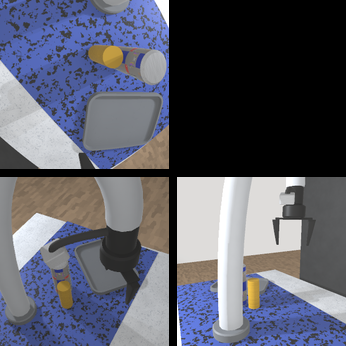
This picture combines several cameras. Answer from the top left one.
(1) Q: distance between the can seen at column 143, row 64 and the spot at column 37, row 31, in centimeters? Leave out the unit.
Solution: 20.7
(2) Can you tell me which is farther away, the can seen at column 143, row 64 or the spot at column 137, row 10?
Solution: spot at column 137, row 10
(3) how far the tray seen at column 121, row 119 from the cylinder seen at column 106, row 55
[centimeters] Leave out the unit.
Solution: 20.6
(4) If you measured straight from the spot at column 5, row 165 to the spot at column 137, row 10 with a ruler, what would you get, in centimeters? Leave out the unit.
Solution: 69.1
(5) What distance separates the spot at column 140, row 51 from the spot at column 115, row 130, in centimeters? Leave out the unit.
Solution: 23.7
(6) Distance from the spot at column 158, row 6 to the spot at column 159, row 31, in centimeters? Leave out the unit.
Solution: 6.7
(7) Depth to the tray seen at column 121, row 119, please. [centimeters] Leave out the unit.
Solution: 37.3
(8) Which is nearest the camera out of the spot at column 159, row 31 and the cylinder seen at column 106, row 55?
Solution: cylinder seen at column 106, row 55
